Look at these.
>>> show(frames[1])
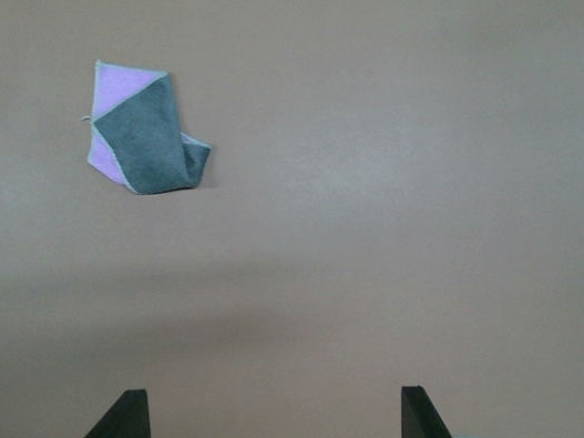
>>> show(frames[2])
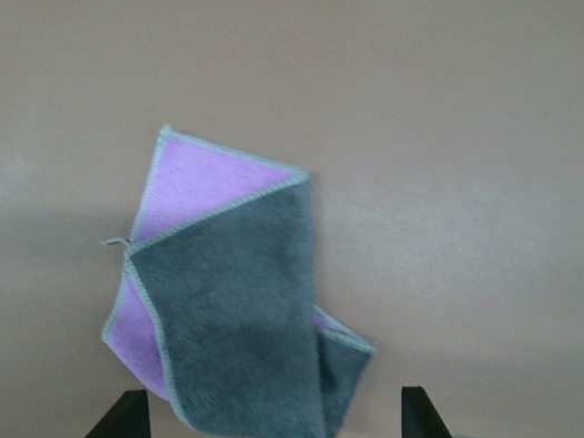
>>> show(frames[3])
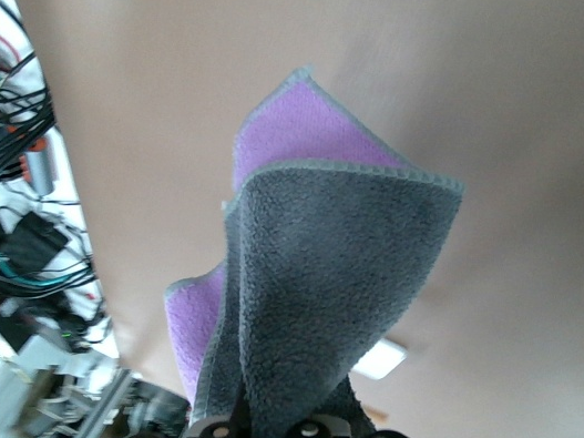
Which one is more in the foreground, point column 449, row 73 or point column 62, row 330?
point column 449, row 73

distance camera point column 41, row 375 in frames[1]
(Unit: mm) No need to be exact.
623

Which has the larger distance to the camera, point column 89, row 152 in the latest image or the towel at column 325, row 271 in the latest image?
point column 89, row 152 in the latest image

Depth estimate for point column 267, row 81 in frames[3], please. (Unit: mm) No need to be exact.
380

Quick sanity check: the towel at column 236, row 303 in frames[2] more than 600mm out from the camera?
No.

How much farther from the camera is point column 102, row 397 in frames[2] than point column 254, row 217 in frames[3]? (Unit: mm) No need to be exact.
149

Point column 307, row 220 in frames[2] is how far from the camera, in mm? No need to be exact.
278

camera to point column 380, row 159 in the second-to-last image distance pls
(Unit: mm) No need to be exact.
282

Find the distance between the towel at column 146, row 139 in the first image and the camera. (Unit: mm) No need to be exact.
620

